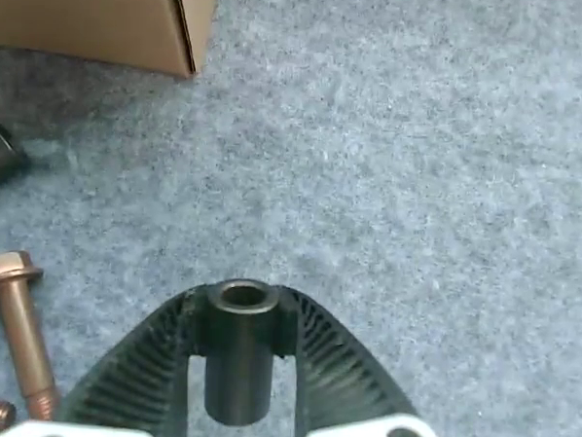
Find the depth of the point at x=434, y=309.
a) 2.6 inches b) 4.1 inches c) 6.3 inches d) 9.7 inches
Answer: c) 6.3 inches
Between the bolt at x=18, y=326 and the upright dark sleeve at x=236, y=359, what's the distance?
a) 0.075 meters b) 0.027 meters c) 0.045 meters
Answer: a) 0.075 meters
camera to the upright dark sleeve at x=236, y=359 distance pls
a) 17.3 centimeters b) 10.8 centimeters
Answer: b) 10.8 centimeters
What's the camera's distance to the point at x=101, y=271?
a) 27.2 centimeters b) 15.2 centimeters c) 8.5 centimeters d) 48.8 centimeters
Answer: b) 15.2 centimeters
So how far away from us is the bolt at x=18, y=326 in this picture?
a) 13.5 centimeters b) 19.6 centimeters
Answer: a) 13.5 centimeters
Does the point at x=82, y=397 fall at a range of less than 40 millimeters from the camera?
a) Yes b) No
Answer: b) No
